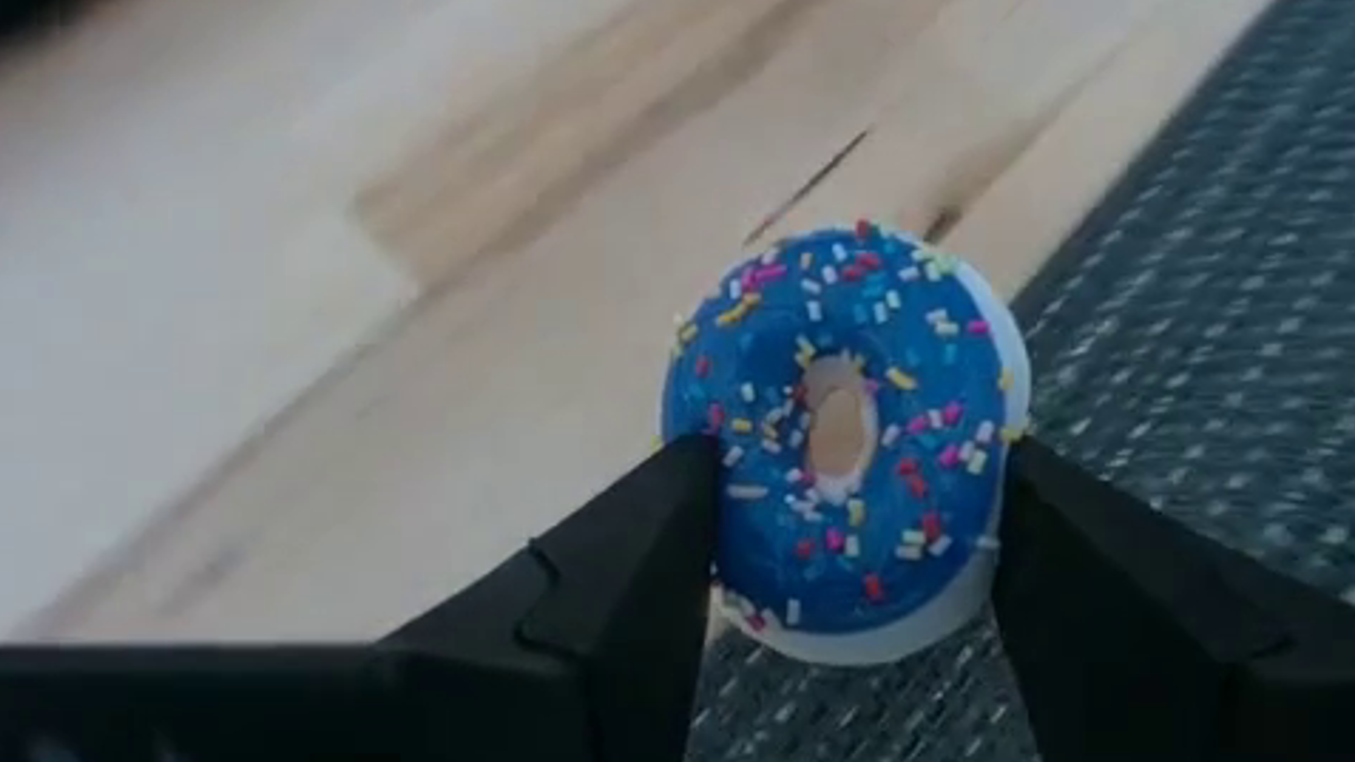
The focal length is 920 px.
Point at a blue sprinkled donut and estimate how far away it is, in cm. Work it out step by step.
Position in the image: (845, 430)
Edges: (791, 653), (883, 227)
Size in pixels = √((883 - 791)² + (653 - 227)²) = 436 px
Physical size ≈ 4.8 cm
Distance = focal length · physical size / size in pixels = 920 · 4.8 / 436 = 10.1 cm
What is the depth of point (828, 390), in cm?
10.6
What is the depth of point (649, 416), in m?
0.135
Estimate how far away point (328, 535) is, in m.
0.129
